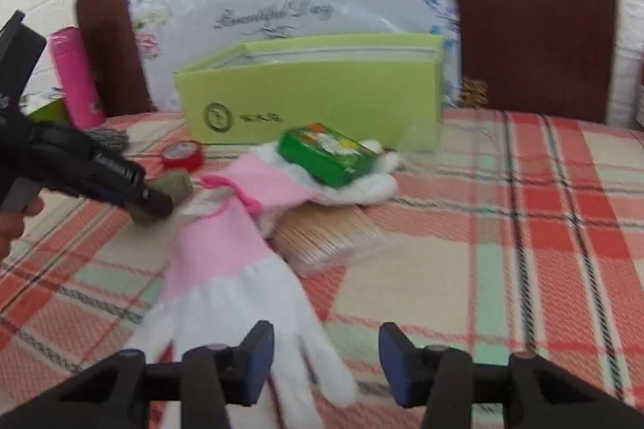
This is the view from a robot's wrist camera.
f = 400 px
will need to grip the green packet, how wide is it
1. 7 centimetres 2. 2 centimetres 3. 3 centimetres 4. 5 centimetres
Answer: 1
Compute the norm of the vector from the light green box near x=363, y=85 to the green packet near x=333, y=157.
1. 5 centimetres 2. 18 centimetres 3. 3 centimetres 4. 9 centimetres
Answer: 4
From the camera, how far is the magenta bottle?
1. 27 centimetres 2. 52 centimetres
Answer: 2
